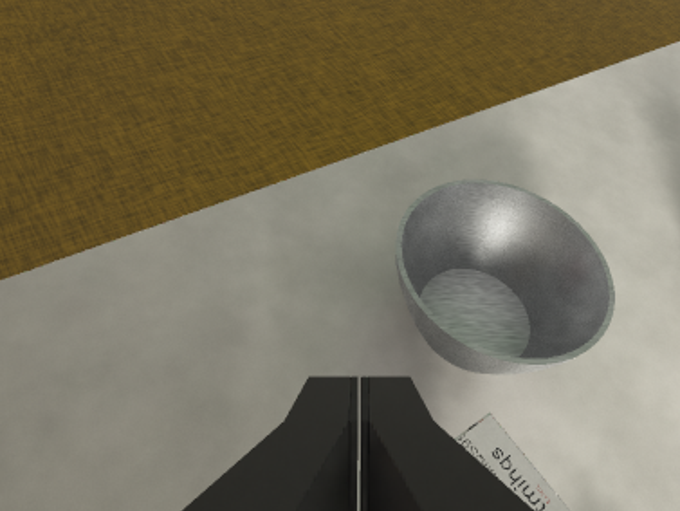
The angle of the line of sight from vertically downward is 38 deg.
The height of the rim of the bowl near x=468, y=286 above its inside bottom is 6.0 centimetres.
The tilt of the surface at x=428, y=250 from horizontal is 64 deg.
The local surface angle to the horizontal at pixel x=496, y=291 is 1 deg.
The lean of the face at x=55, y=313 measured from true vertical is 90 deg.
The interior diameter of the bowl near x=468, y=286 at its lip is 12.4 centimetres.
